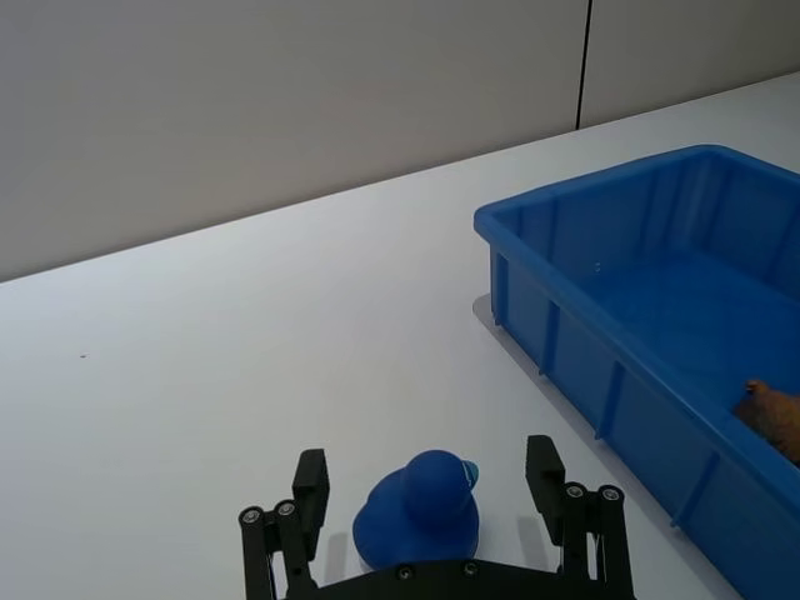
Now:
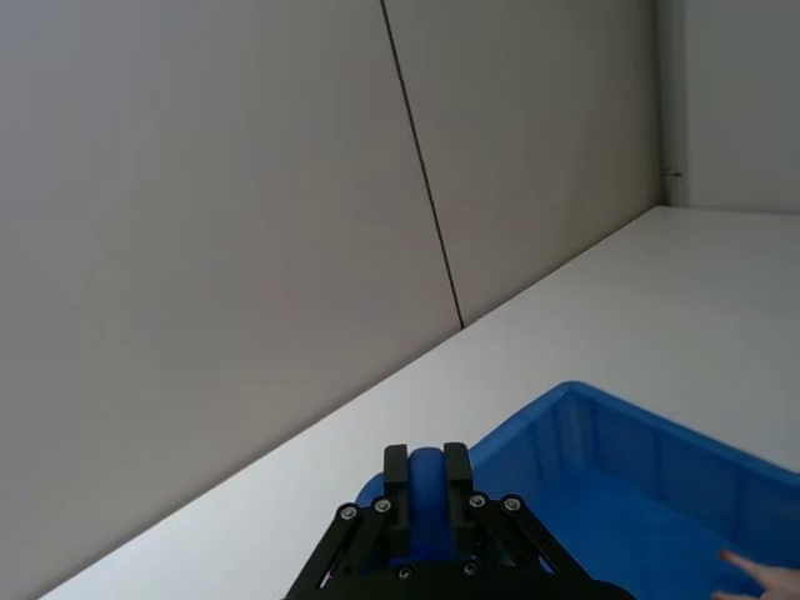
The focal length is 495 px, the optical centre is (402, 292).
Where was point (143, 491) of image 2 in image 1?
[236, 182]
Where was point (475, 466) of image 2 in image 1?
[589, 185]
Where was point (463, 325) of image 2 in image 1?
[578, 126]
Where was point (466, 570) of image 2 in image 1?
on the gripper
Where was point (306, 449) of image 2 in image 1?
[395, 188]
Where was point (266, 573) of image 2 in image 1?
[343, 262]
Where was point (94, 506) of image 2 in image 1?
[193, 179]
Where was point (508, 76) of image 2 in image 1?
out of view
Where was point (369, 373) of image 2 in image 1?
[470, 144]
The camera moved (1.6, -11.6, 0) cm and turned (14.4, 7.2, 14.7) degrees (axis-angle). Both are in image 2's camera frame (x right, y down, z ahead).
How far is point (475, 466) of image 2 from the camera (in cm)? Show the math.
In image 1: (589, 185)
Lens distortion: small
Corrected for the turn = (589, 185) rotated by (-14.4, -7.2, -14.7) degrees = (501, 278)
Parallax in y = 278 - 466 = -188 px
Pixels from centre = 278 - 292 = -14 px
Depth = (focal length * move down - pixels from centre * move ahead) / parallax = (495 * (-11.6) - (-14) * 0) / (-188) = (-5742 - 0) / (-188) = -5742 / (-188) = 30.5 cm
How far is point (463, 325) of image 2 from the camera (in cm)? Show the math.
In image 1: (578, 126)
Lens distortion: small
Corrected for the turn = (578, 126) rotated by (-14.4, -7.2, -14.7) degrees = (475, 230)
Parallax in y = 230 - 325 = -95 px
Pixels from centre = 230 - 292 = -62 px
Depth = (focal length * move down - pixels from centre * move ahead) / parallax = (495 * (-11.6) - (-62) * 0) / (-95) = (-5742 - 0) / (-95) = -5742 / (-95) = 60.4 cm
